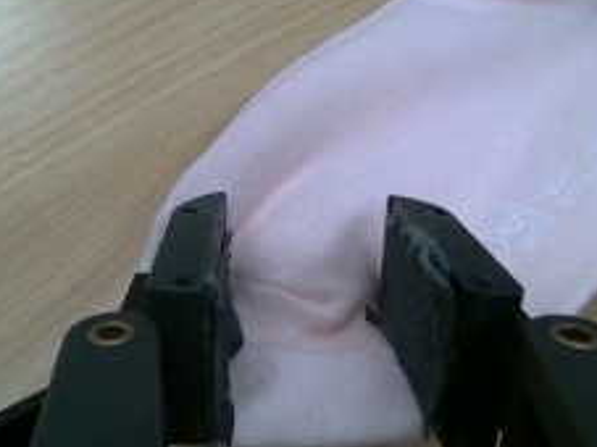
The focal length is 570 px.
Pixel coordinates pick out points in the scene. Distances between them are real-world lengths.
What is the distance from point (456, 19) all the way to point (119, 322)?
0.12 meters

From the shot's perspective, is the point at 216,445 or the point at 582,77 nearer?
the point at 216,445

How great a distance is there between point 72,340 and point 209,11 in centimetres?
11.5

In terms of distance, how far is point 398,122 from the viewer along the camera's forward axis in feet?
0.40

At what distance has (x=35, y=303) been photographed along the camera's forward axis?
0.10 metres

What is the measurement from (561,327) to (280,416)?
0.04 meters

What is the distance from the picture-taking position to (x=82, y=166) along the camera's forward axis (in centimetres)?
12.1

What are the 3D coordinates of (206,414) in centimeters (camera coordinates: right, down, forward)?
(-1.2, 2.5, 7.4)

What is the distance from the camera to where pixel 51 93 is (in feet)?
0.43

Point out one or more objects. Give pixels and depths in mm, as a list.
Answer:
- sock (427, 145): 119 mm

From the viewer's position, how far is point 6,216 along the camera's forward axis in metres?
0.11

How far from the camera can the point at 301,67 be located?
4.98 inches

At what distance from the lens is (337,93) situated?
0.12 metres

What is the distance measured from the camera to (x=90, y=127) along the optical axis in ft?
0.42

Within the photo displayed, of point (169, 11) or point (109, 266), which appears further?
point (169, 11)

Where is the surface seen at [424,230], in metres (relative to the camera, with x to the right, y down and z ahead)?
(0.018, 0.001, 0.085)

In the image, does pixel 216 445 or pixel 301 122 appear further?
pixel 301 122

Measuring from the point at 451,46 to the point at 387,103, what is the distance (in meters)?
0.03
